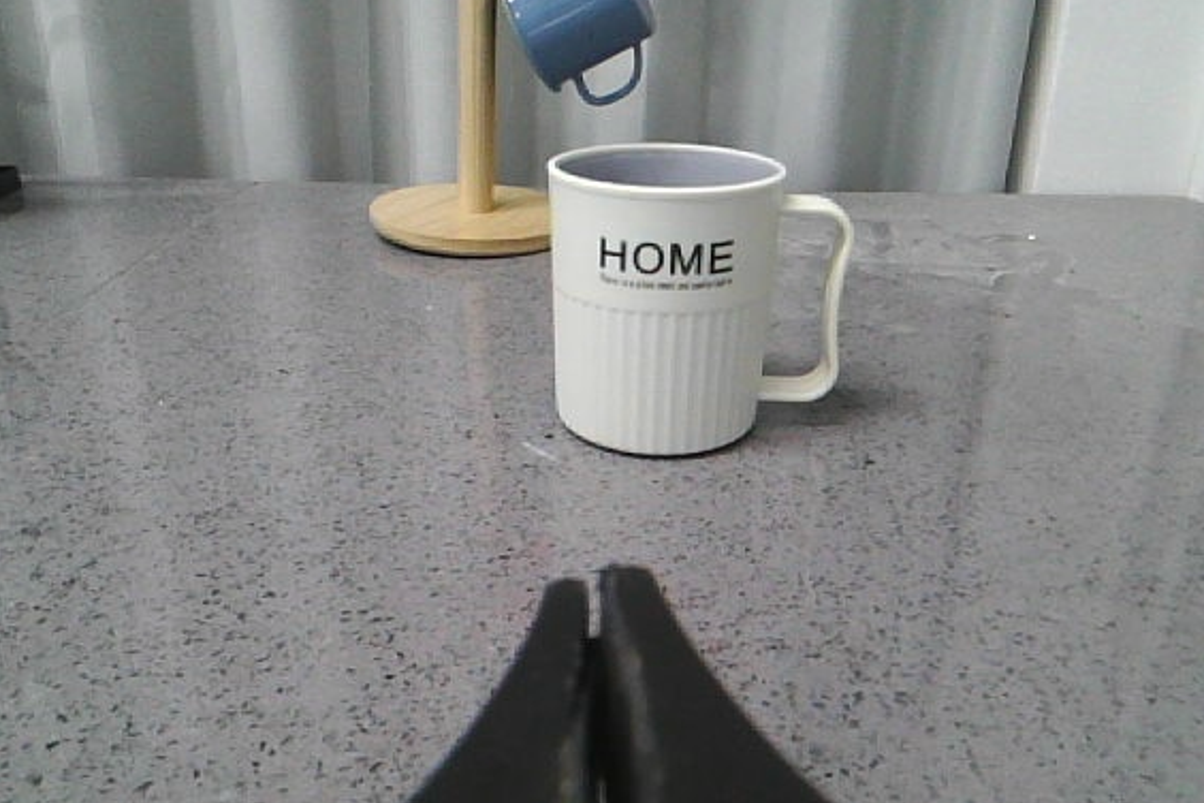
1. Is the HOME mug more than 0.071 metres wide, edge to edge?
yes
2. How far back from the lens is the HOME mug?
0.333 metres
